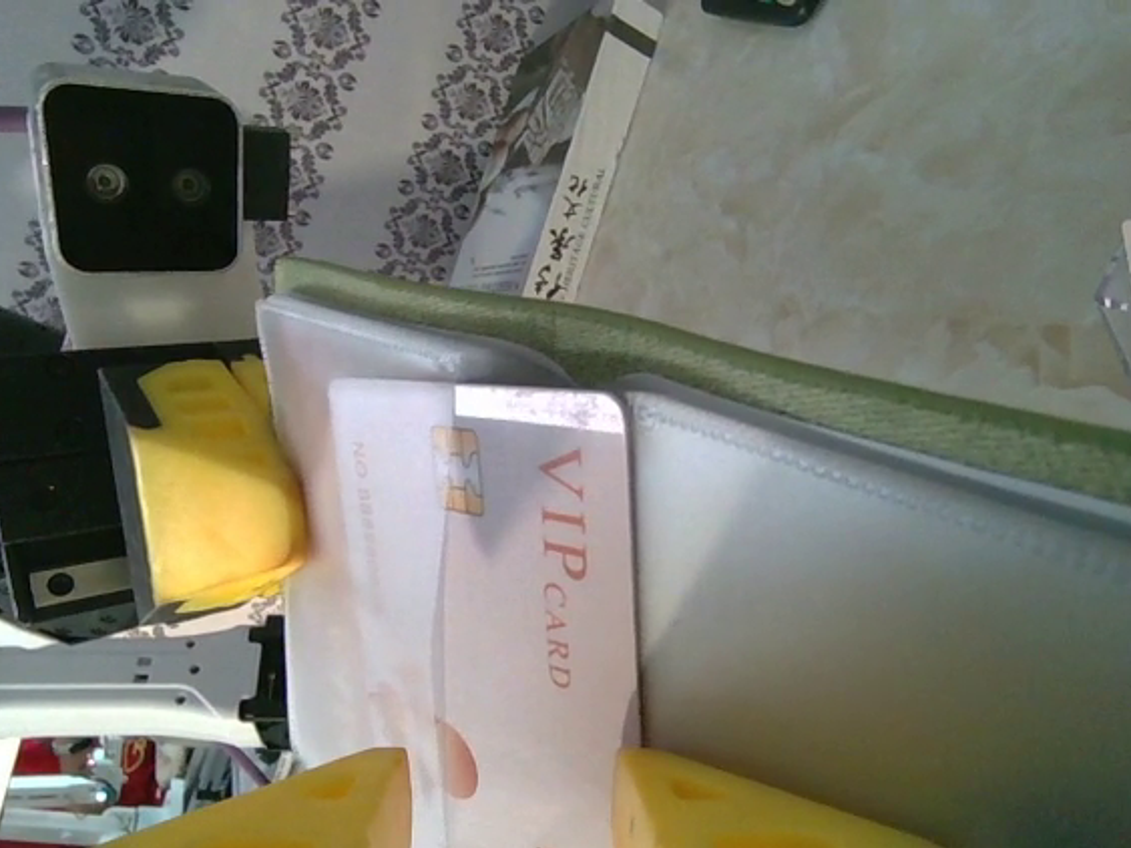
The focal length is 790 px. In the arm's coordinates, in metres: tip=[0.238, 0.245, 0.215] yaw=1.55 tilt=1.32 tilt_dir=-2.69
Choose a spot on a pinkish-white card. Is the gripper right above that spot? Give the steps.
Pinkish-white card: at (539, 583)
Where the gripper would land: (576, 797)
Error right in the image ~ 0.011 m (measured parallel to the ground, though from here the point appears left of the landing spot)
Error up in the image ~ 0.022 m
Image right, in the arm's axes = (cos(yaw), sin(yaw)) = (cos(1.55), sin(1.55)) = (0.021, 1.000)
Image up, in the arm's axes = (-sin(yaw), cos(yaw)) = (-1.000, 0.021)
Move = error right * image right + error up * image up = 0.011 * (0.021, 1.000) + 0.022 * (-1.000, 0.021) = (-0.022, 0.011) m
Target = tip + move = (0.238, 0.245) + (-0.022, 0.011) = (0.216, 0.256) m
Length of the move = sqrt((-0.022)**2 + 0.011**2) = 0.025 m
Lined up (within 0.02 m)? 0.025 >= 0.02, so no
